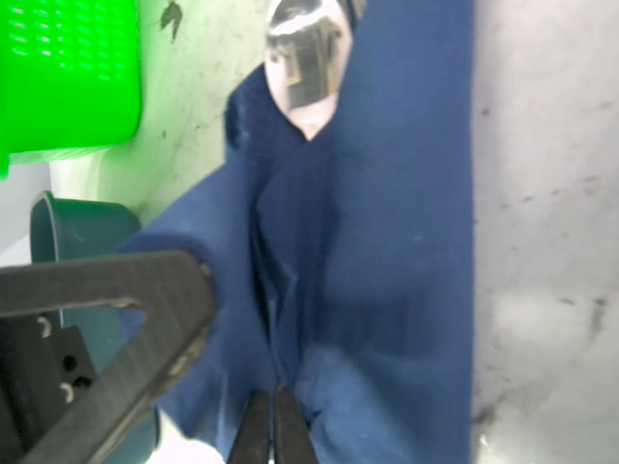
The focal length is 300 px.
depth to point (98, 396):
2.2 inches
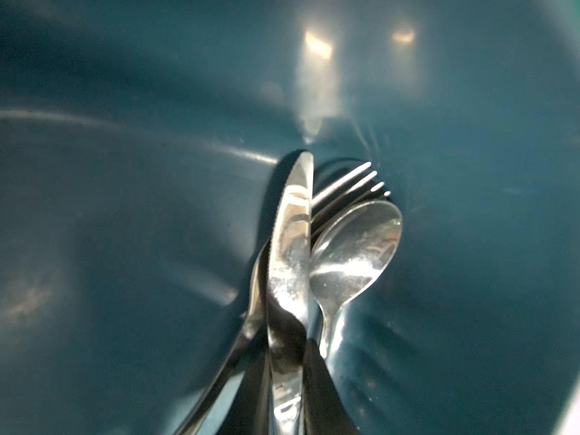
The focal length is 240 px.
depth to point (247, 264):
3.3 inches
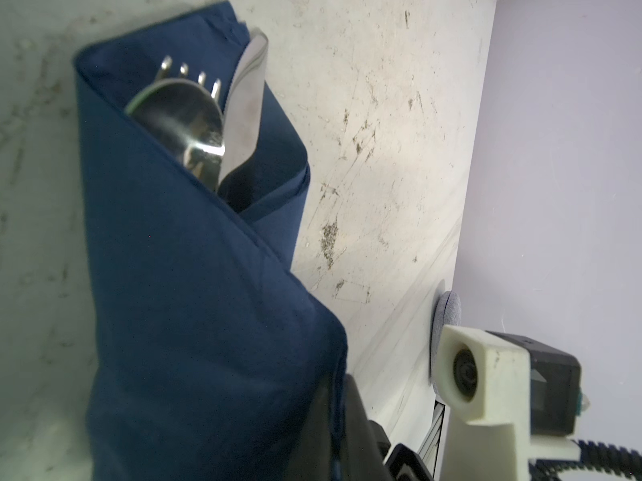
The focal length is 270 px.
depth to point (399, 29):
7.6 inches
